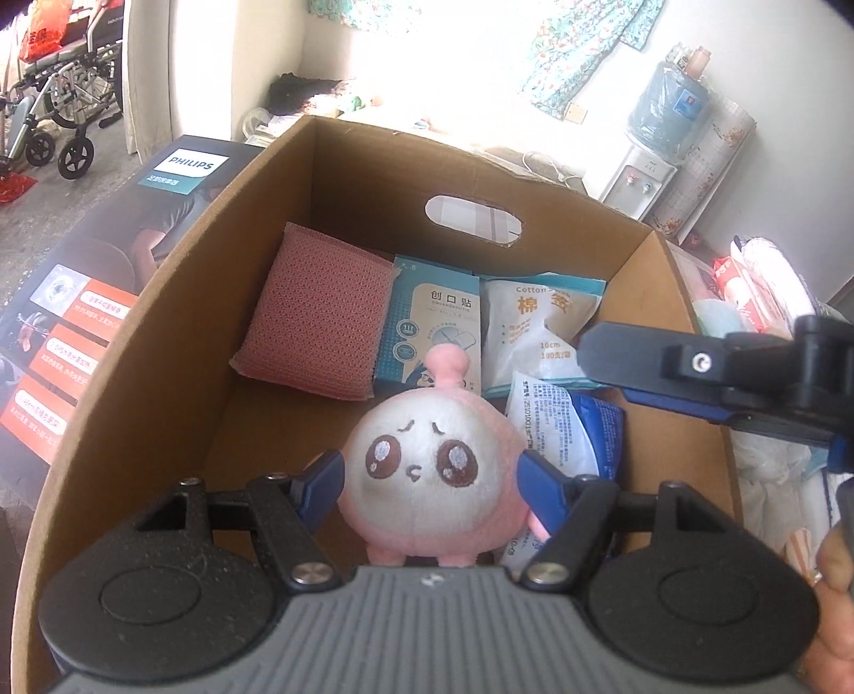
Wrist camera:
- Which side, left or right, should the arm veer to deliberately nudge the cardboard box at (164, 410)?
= left
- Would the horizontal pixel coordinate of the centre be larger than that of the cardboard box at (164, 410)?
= yes
